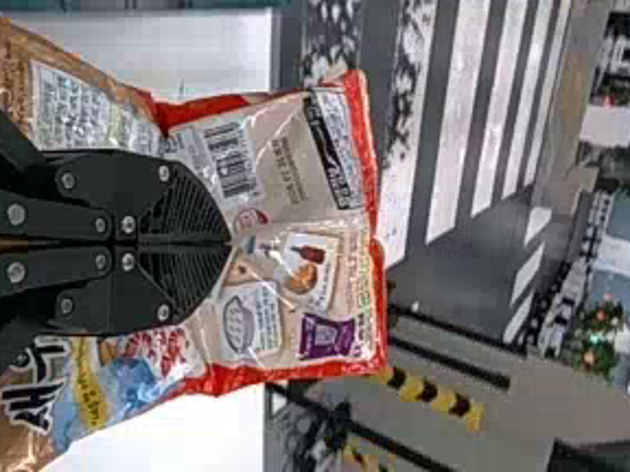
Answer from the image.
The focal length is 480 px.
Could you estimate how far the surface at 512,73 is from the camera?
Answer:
3957 millimetres
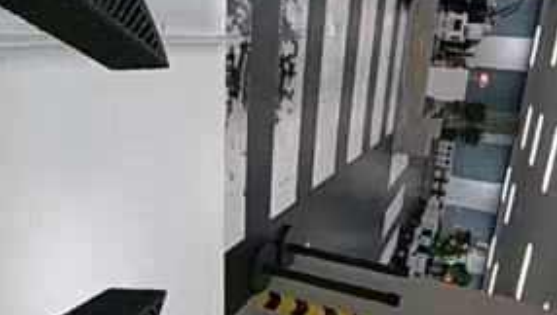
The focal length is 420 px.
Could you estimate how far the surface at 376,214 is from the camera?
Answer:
6224 millimetres
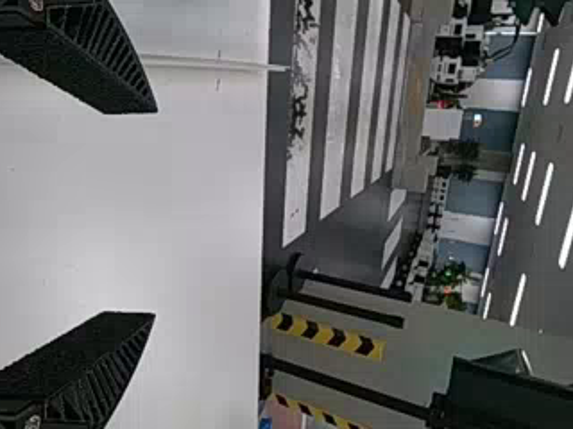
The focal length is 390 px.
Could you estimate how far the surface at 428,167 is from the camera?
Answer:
8109 millimetres
